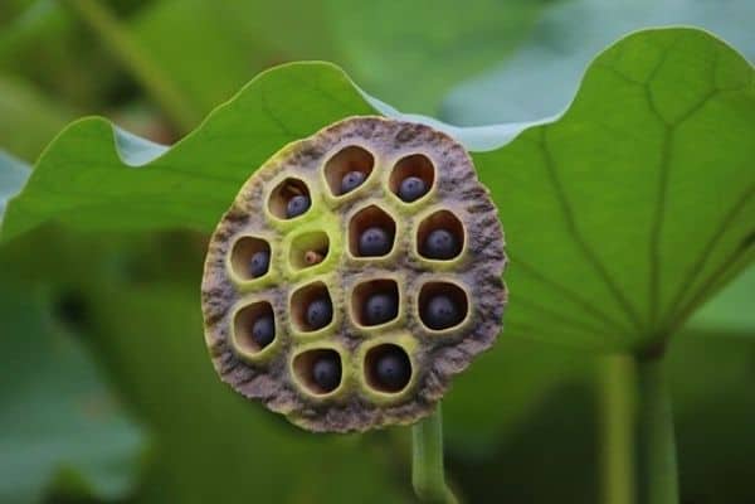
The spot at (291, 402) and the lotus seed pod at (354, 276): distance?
I get 4.1 cm.
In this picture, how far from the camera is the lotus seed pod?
Looks like 74.6 cm.
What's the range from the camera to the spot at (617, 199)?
96.0 cm or so.
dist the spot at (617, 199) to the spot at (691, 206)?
Around 2.7 cm, point to point.
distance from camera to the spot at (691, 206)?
Around 95.7 cm.
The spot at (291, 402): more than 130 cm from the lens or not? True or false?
False.
